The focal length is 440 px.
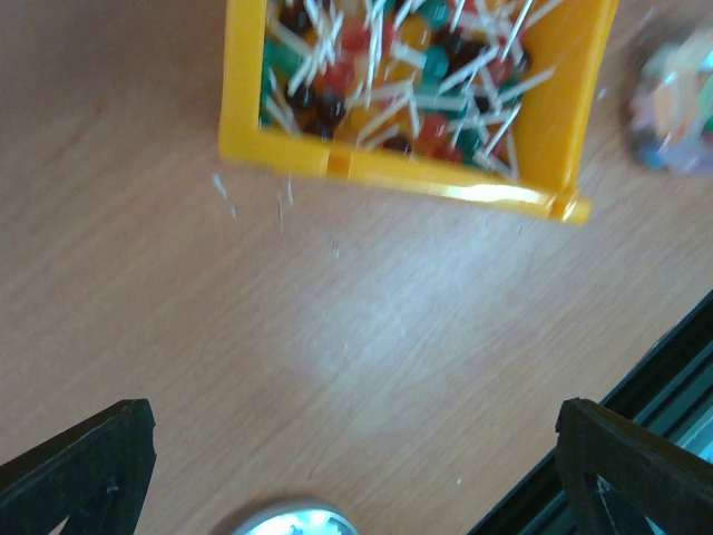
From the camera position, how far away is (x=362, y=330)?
23.4 centimetres

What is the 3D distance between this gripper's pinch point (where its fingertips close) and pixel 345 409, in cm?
15.2

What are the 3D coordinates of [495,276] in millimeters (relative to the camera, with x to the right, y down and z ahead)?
(84, 4, 257)

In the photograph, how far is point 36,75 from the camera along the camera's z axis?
0.164m

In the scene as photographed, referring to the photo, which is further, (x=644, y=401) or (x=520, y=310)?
(x=644, y=401)

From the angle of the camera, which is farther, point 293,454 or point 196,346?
point 293,454

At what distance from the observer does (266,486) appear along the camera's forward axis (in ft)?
0.768

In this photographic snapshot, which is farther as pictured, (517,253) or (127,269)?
(517,253)

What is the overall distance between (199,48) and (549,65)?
0.161 metres

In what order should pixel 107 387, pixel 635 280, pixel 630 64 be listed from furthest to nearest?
pixel 635 280 → pixel 630 64 → pixel 107 387

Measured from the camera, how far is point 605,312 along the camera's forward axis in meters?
0.295

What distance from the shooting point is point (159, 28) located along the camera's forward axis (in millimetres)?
174

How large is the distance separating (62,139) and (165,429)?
0.448ft

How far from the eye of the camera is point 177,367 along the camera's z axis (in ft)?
0.673

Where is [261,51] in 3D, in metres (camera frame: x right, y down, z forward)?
(-0.025, -0.060, 0.119)

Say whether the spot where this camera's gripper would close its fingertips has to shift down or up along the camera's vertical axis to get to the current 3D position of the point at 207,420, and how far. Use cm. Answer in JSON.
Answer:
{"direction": "down", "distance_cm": 4.1}

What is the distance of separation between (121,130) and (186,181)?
0.102ft

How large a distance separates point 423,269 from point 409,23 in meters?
0.120

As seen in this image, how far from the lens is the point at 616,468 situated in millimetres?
73

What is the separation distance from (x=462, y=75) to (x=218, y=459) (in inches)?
8.80

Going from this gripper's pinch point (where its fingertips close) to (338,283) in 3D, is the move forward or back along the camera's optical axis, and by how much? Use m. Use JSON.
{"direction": "forward", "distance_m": 0.128}

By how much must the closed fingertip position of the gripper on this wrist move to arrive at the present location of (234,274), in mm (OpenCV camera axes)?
(-56, -32, 110)

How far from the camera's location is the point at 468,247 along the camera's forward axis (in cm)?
24.6

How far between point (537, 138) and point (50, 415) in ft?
0.851

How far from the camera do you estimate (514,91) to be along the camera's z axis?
21.3cm

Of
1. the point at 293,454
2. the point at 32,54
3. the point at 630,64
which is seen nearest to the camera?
the point at 32,54

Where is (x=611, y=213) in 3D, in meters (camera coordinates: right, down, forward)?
(0.167, -0.036, 0.278)
